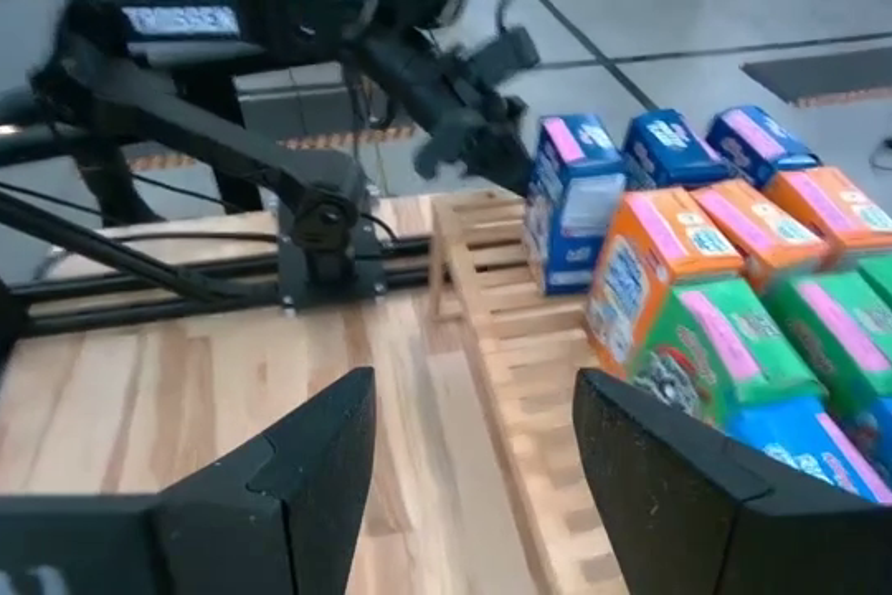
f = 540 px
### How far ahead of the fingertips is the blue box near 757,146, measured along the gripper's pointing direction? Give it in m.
0.282 m

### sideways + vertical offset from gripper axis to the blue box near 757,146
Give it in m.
right by 0.214 m; up by 0.027 m

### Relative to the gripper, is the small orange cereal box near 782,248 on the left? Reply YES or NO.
NO

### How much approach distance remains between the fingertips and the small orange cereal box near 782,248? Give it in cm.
19.3 cm

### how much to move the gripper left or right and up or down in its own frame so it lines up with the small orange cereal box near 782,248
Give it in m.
right by 0.187 m; down by 0.021 m

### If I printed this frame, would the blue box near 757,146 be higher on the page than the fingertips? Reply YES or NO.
YES

